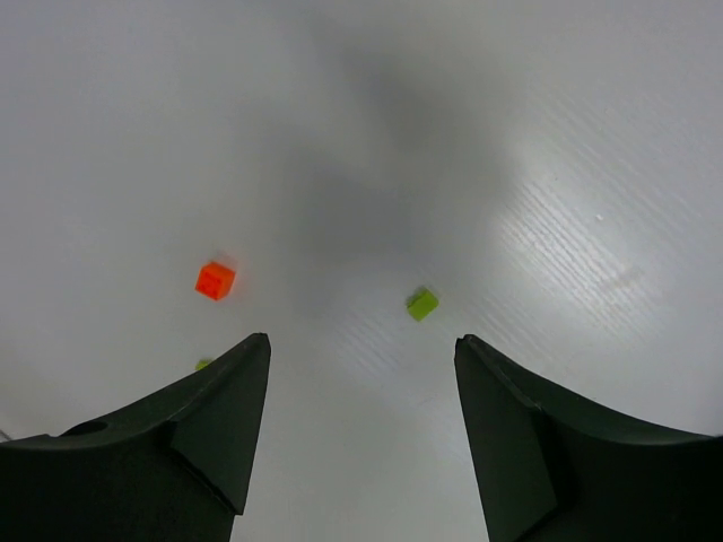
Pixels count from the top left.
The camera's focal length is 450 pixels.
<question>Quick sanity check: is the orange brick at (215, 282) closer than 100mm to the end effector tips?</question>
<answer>No.</answer>
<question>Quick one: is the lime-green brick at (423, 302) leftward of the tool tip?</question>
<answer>No.</answer>
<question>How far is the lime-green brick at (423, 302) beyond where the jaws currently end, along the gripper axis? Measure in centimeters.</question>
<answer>It's 7cm.</answer>
